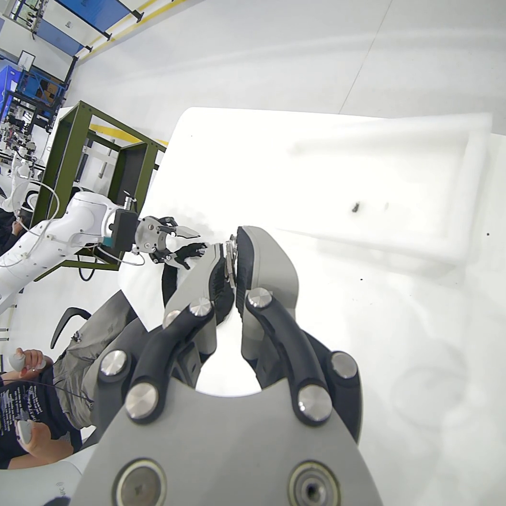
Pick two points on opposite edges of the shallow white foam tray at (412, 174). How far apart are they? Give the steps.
Real size: about 16.3 cm
Opposite edges: (369, 247), (392, 119)
Size in pixels = sqrt((392 - 369)^2 + (247 - 119)^2) = 130 px
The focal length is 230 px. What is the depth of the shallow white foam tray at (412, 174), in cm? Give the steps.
Depth = focal length * real size / size in pixels = 230 * 16.3 / 130 = 28.8 cm
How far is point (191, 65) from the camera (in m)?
1.949
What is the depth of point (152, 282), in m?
0.626
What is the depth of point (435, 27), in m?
0.798
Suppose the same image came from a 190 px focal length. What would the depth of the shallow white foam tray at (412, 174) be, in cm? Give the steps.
Depth = focal length * real size / size in pixels = 190 * 16.3 / 130 = 23.8 cm
